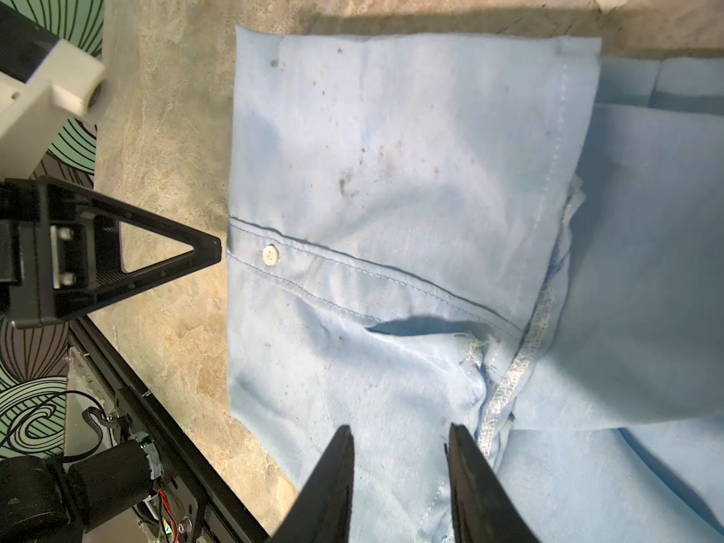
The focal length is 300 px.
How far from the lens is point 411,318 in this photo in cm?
14.1

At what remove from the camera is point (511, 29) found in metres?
0.133

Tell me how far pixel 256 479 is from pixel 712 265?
34.0 centimetres

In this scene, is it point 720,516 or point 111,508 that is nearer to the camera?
point 720,516

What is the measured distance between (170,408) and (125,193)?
9.84 inches

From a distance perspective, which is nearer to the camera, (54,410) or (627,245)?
(627,245)

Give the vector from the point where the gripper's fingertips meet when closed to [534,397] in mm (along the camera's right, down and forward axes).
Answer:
(64, 2, 30)

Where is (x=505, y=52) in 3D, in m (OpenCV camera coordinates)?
(0.054, -0.077, 0.107)

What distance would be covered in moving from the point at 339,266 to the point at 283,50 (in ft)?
0.359

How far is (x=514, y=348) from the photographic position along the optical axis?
0.122 meters

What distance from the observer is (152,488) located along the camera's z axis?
368mm

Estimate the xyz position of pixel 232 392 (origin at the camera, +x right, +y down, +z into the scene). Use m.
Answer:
(-0.096, 0.085, 0.246)

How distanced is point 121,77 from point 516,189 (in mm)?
488

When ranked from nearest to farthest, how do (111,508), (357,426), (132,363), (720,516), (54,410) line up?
(720,516), (357,426), (111,508), (132,363), (54,410)

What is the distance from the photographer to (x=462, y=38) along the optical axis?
115mm

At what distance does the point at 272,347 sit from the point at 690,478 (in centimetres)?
20.7

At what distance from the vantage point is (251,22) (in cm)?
25.2

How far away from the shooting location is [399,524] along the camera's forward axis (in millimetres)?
166

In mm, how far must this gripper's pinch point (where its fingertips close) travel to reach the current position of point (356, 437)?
85

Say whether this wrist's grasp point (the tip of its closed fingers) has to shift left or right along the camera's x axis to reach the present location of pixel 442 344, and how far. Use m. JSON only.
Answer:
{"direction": "right", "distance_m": 0.026}

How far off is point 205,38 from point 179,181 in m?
0.127

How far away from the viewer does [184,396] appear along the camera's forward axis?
35.6 cm

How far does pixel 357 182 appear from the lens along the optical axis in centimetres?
15.0

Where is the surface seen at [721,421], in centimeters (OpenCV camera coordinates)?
(12.9, 5.1, 9.4)

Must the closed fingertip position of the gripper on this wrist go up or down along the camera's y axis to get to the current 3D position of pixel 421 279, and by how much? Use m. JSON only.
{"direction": "up", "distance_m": 0.046}

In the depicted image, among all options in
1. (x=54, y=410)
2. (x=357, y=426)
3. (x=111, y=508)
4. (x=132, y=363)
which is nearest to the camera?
(x=357, y=426)

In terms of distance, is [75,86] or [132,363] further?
[132,363]
